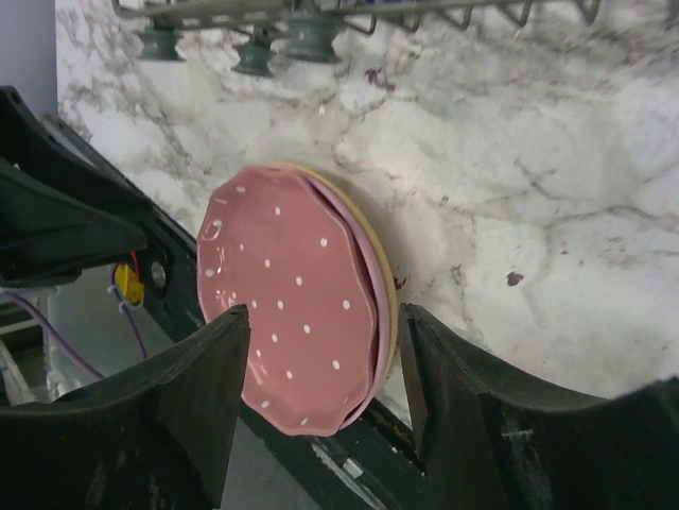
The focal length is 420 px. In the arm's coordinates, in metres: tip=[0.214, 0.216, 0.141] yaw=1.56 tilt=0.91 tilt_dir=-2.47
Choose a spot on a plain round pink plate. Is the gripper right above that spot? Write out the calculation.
Plain round pink plate: at (337, 204)
Going straight down, the gripper lands at: (471, 254)
Gap right in the image ≈ -0.068 m
Gap up in the image ≈ 0.029 m
Image right, in the arm's axes = (cos(yaw), sin(yaw)) = (cos(1.56), sin(1.56)) = (0.011, 1.000)
Image up, in the arm's axes = (-sin(yaw), cos(yaw)) = (-1.000, 0.011)
Move = gap right × image right + gap up × image up = -0.068 × (0.011, 1.000) + 0.029 × (-1.000, 0.011) = (-0.030, -0.068) m
Goal = tip + move = (0.214, 0.216) + (-0.030, -0.068) = (0.184, 0.148) m
Distance to move = √((-0.030)² + (-0.068)²) = 0.074 m
Lined up (within 0.02 m)? 0.074 ≥ 0.02, so no
